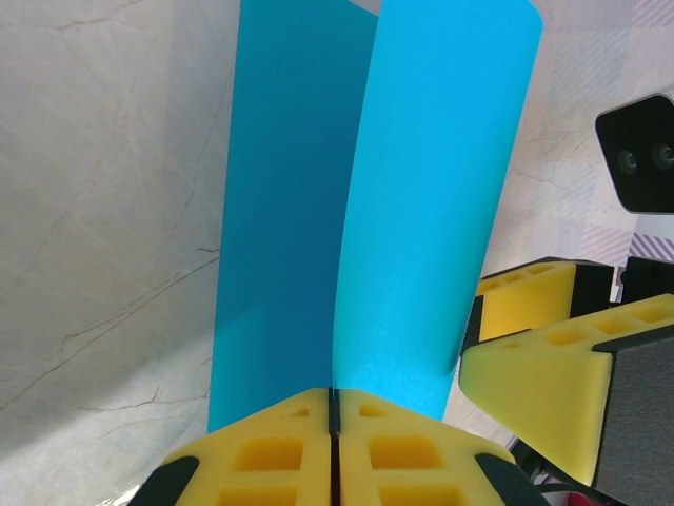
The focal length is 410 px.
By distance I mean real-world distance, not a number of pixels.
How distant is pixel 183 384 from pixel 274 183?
0.183 feet

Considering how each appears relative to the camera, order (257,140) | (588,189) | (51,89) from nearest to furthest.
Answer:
(51,89), (257,140), (588,189)

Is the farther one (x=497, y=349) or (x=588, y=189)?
(x=588, y=189)

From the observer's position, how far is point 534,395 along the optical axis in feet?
0.35

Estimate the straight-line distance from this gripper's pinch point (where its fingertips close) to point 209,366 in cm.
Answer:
3.7

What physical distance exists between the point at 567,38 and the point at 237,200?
0.21 meters

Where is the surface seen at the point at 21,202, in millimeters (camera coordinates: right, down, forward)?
(-54, -9, 71)

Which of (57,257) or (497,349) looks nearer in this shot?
(57,257)

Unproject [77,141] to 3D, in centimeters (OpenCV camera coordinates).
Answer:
(-4.6, -2.0, 7.4)

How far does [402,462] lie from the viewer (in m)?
0.07

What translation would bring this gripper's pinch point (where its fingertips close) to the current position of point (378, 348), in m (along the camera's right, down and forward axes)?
(0.011, -0.012, 0.007)

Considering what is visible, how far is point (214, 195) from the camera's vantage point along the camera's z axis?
97 mm

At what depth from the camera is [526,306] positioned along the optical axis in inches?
6.27

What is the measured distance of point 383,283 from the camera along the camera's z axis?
95 millimetres

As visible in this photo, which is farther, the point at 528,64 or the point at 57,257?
the point at 528,64

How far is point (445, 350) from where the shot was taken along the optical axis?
0.385 ft

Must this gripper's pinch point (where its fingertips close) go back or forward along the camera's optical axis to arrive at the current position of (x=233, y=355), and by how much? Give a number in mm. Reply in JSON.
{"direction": "forward", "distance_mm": 18}

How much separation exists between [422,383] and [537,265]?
9.4 centimetres

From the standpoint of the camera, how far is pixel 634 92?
13.44 inches

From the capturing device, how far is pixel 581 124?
0.27 metres

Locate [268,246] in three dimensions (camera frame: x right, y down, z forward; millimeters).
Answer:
(-16, -2, 107)

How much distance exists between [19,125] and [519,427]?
5.15 inches

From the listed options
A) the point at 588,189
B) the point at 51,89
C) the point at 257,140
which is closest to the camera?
the point at 51,89

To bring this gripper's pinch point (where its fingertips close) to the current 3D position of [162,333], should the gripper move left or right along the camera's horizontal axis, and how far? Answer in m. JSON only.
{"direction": "left", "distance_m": 0.040}

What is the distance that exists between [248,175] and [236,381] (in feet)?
0.18

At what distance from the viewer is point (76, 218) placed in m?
0.08

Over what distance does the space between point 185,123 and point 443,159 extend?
0.06 metres
